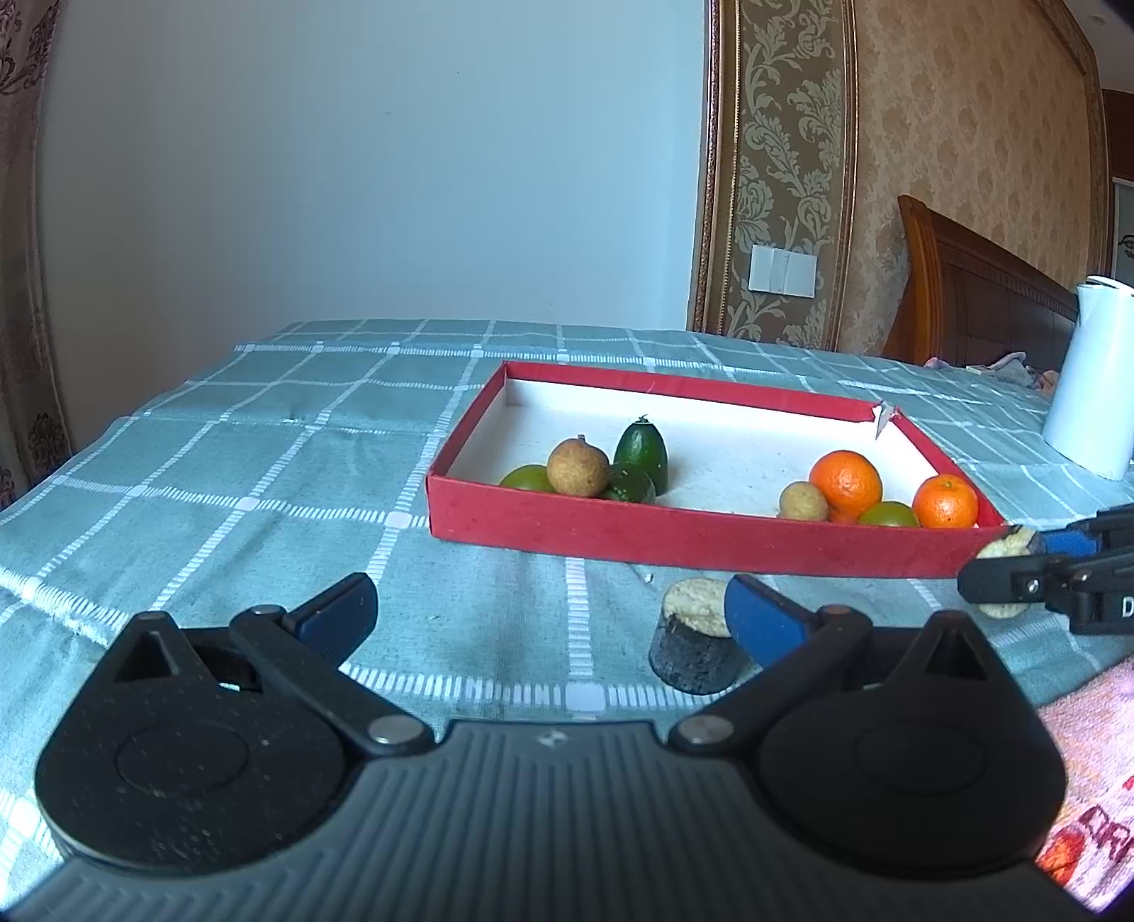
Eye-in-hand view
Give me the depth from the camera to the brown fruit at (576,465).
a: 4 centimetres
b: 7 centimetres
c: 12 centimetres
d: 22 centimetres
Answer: d
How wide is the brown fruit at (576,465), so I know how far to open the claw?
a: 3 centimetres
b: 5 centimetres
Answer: a
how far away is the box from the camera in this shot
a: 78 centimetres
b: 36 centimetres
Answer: b
